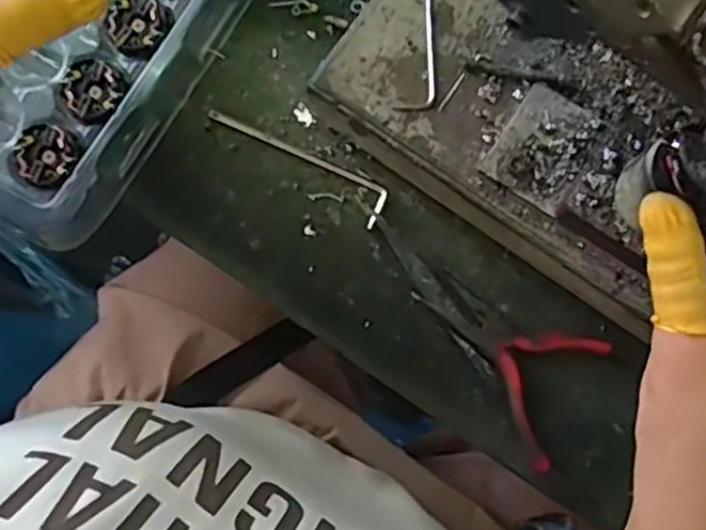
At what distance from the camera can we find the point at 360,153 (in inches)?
14.91

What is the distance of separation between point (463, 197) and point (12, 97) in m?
0.231

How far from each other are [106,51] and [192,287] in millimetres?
235

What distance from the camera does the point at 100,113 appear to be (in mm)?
371

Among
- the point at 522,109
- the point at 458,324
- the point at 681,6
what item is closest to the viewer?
the point at 681,6

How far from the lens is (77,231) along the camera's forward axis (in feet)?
1.220

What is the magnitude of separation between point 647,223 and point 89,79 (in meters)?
0.277

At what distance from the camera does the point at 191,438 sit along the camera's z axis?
0.287m

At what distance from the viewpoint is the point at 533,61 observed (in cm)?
33.0

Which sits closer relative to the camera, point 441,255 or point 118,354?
point 441,255

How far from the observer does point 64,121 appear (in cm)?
37.6

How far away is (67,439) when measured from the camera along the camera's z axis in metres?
0.270

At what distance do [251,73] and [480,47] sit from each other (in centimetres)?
12.4

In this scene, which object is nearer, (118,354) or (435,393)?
(435,393)

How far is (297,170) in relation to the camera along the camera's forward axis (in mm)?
379

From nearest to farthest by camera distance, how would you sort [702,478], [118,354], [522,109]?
[702,478]
[522,109]
[118,354]

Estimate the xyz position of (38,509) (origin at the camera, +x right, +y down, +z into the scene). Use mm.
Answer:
(-96, 75, 241)

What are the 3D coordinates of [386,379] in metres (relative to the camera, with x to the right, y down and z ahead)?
(0.018, 0.057, 0.374)

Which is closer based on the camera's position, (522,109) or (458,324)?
(522,109)

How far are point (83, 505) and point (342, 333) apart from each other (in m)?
0.156

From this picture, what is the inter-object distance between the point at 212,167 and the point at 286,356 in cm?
20.9

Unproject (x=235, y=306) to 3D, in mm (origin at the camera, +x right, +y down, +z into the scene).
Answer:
(-87, 30, 567)

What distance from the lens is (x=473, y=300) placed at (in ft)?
1.171
